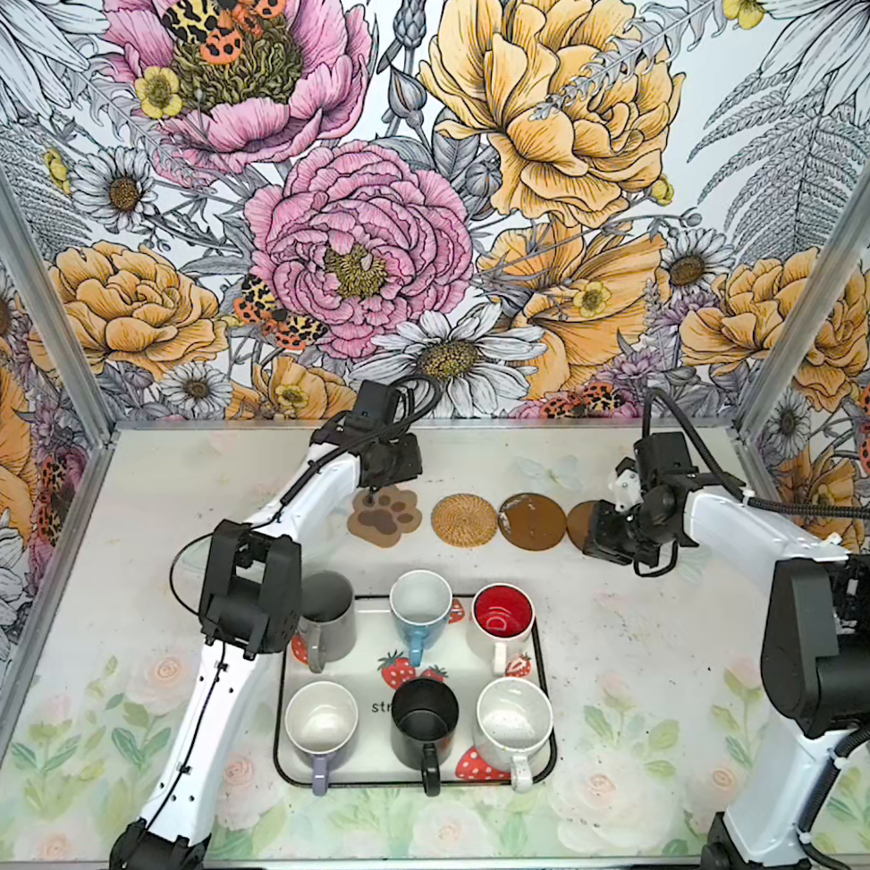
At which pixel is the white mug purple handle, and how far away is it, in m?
(322, 719), 0.875 m
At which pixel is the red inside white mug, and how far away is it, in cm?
(503, 613), 95.7 cm
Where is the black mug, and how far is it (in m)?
(426, 712), 0.878 m
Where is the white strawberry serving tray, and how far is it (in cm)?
(459, 655), 95.2 cm
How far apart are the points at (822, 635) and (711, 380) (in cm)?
80.0
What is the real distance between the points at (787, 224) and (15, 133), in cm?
108.5
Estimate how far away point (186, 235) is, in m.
1.005
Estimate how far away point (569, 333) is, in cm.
114.6
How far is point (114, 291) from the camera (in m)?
1.079
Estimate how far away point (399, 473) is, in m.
1.019
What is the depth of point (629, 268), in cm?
105.3
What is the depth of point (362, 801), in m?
0.826
